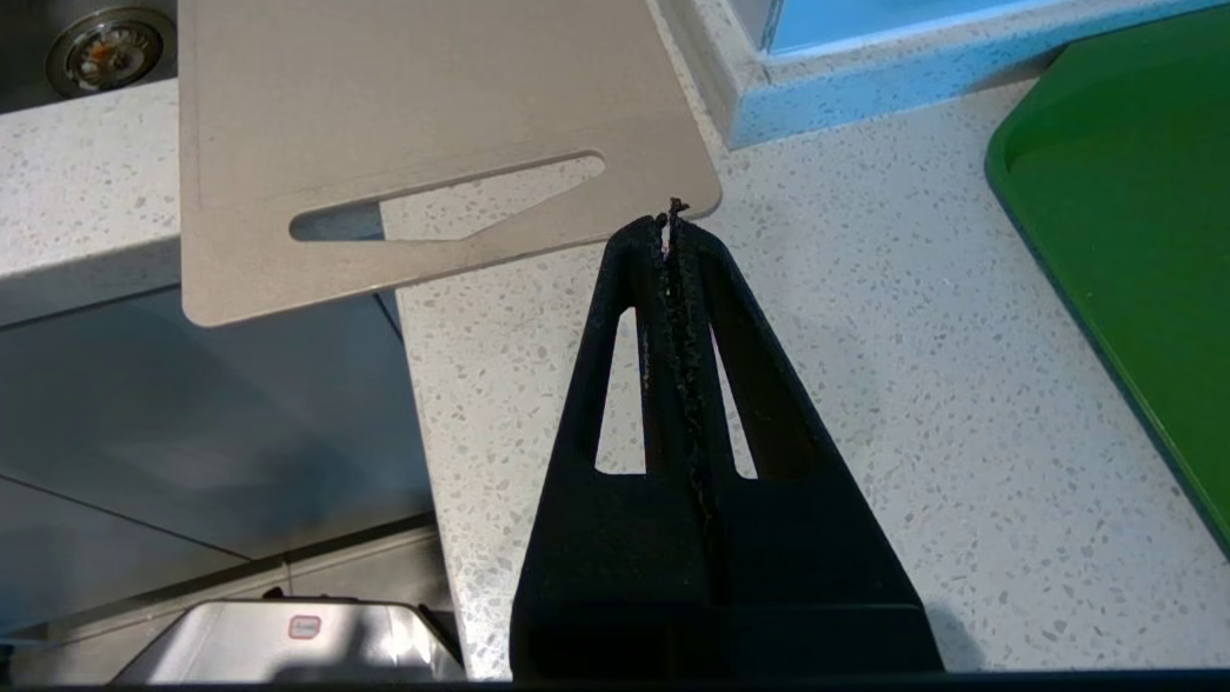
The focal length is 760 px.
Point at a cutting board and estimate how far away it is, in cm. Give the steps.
Location: (424, 52)
Edges: (180, 85), (675, 78)
Size in pixels = sqrt((675 - 180)**2 + (85 - 78)**2) = 495 px
True size ~ 25.3 cm
Distance from the camera = focal length * true size / size in pixels = 760 * 25.3 / 495 = 38.8 cm
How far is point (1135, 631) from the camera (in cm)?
27.9
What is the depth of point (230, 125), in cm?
37.5
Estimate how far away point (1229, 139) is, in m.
0.383
